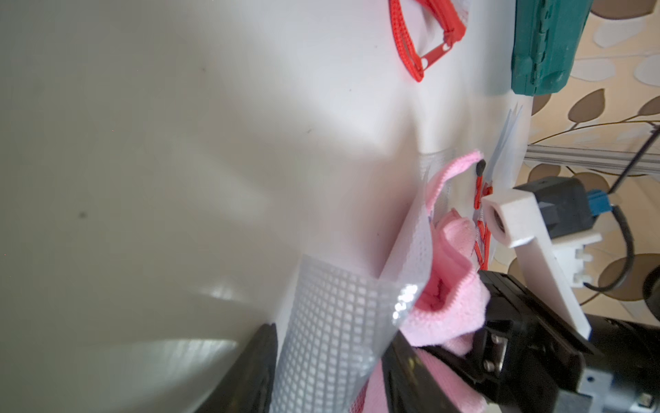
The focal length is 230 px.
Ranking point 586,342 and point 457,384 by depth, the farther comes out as point 457,384.
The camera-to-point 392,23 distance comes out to 9.9 cm.
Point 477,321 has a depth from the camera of 14.1 cm.
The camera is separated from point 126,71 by 4.6 cm.
